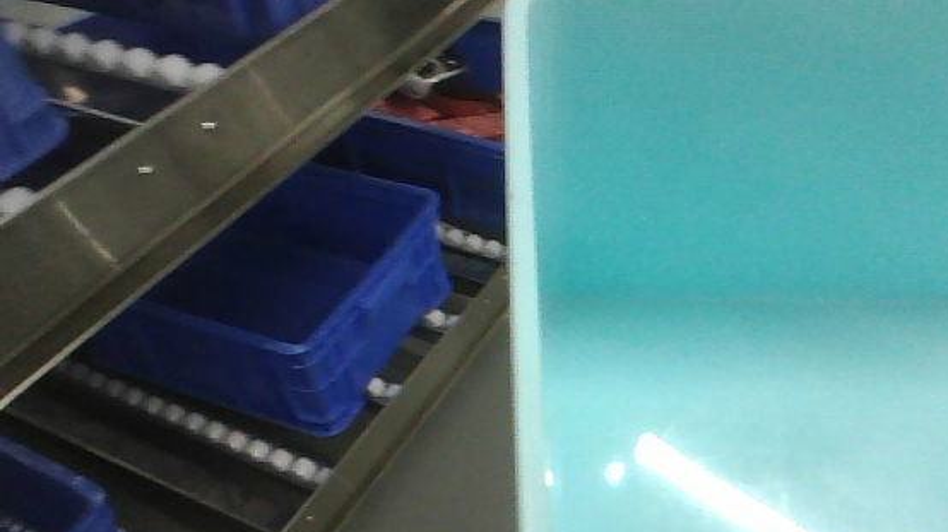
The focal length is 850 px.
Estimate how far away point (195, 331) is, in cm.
100.3
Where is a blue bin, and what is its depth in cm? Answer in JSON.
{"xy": [223, 341], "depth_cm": 99.5}
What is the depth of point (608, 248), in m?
0.245
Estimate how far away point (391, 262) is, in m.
1.075
